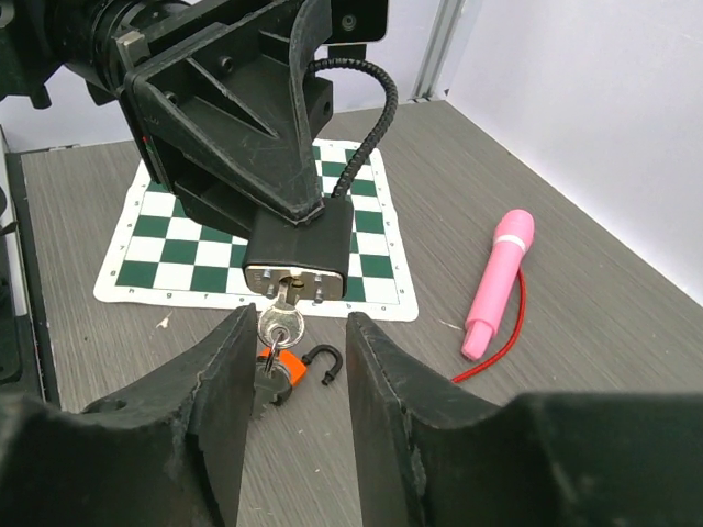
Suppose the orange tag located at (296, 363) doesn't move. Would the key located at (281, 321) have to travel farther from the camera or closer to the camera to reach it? Farther
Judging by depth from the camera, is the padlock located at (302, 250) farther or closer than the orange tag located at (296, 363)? Closer
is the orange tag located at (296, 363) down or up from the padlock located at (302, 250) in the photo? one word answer Down
